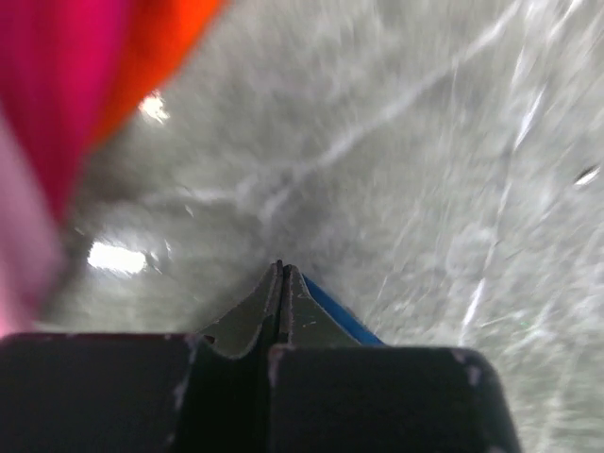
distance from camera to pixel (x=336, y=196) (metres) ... 0.181
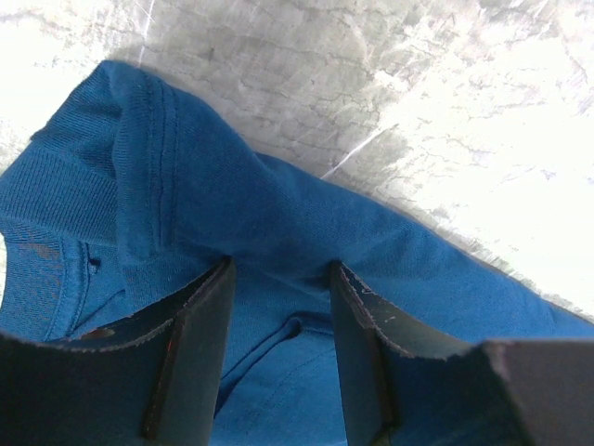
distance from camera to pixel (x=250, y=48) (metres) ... 0.112
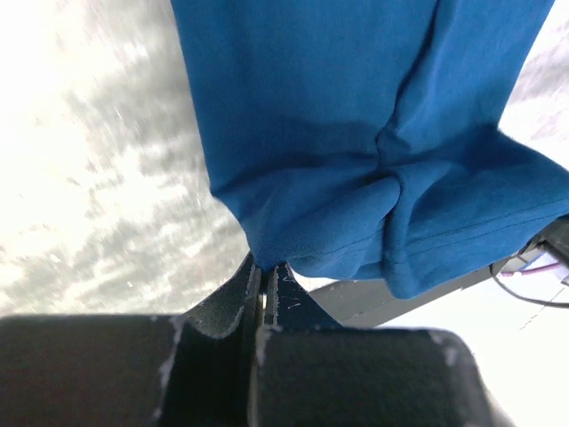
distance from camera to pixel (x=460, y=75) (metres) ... 0.192
